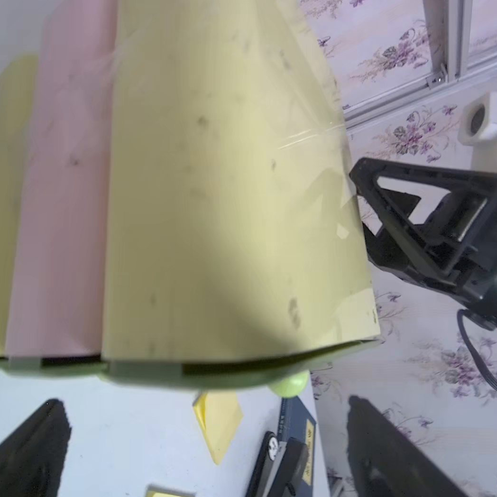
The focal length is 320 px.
> Please report the distance between the fingertips and the yellow sticky note at x=218, y=412. [mm]
354
